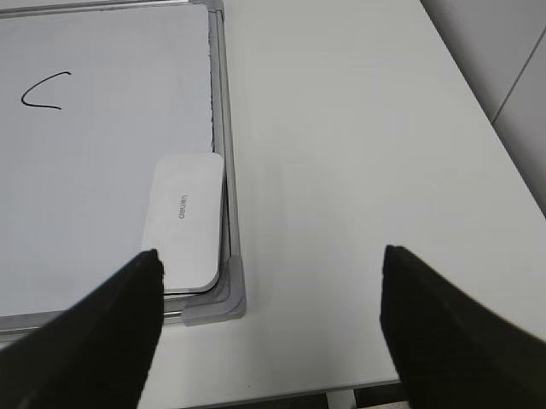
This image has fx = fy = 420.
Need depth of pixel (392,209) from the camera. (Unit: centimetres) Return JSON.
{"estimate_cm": 37.3}

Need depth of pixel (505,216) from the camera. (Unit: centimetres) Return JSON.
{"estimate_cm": 36.5}

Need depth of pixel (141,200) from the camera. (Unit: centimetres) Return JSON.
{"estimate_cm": 38.2}

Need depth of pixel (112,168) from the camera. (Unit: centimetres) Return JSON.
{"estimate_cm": 40.6}

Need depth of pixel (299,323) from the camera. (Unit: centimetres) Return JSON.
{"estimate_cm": 31.3}

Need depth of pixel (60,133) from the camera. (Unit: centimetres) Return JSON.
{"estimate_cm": 43.5}

